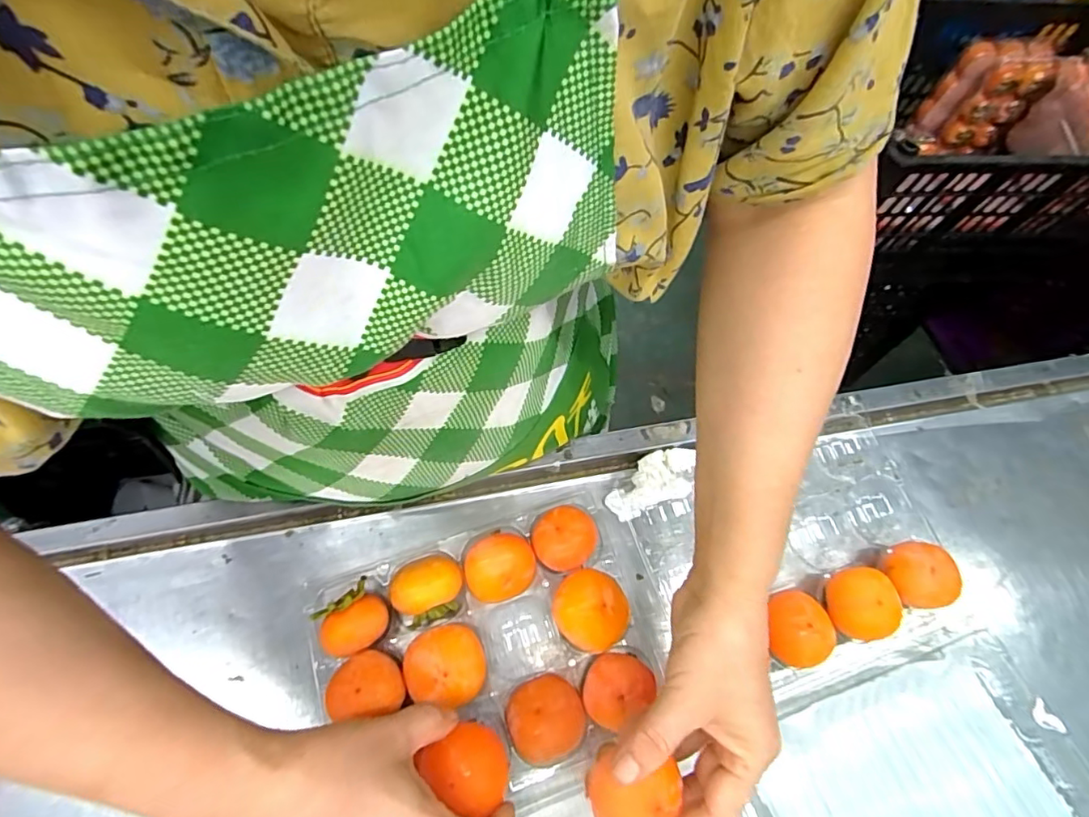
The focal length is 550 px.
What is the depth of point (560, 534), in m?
0.40
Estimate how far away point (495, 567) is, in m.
0.38
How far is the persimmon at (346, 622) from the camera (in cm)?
39.0
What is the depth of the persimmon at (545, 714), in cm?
36.9
